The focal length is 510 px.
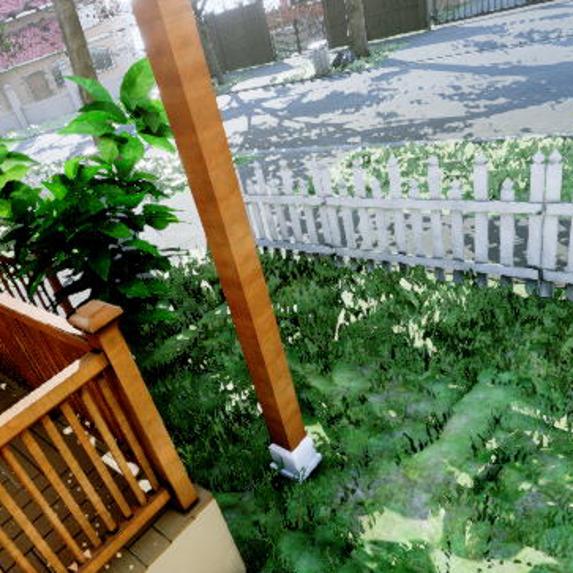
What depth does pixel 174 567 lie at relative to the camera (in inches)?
84.4

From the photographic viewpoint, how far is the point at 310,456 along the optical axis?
3274 mm

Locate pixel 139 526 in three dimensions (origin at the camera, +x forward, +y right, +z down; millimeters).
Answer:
(2033, -636, 1037)

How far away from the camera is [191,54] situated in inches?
83.1

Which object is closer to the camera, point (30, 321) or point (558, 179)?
point (30, 321)

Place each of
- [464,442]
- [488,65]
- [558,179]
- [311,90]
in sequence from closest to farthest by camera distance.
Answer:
[464,442] < [558,179] < [488,65] < [311,90]

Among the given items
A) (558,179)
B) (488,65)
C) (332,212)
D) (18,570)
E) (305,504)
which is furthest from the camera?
(488,65)

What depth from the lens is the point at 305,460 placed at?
3.23 metres

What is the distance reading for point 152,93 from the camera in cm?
2716

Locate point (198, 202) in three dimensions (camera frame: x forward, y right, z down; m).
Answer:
(2.42, -0.44, -0.39)

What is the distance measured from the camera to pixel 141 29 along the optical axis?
2072mm

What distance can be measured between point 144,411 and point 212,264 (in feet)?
15.0

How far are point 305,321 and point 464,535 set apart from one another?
2484 millimetres

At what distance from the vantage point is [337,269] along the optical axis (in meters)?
5.80

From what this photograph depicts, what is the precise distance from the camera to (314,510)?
9.51 feet

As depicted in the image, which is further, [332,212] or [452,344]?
[332,212]

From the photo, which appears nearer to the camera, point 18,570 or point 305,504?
point 18,570

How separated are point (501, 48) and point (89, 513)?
15.5m

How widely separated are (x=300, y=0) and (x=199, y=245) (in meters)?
24.8

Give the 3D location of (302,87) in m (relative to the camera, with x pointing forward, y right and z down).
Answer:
(17.19, 0.36, -6.36)

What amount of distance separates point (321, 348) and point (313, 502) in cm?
162

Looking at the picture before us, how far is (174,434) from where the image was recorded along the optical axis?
12.5 feet

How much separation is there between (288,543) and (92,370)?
175cm
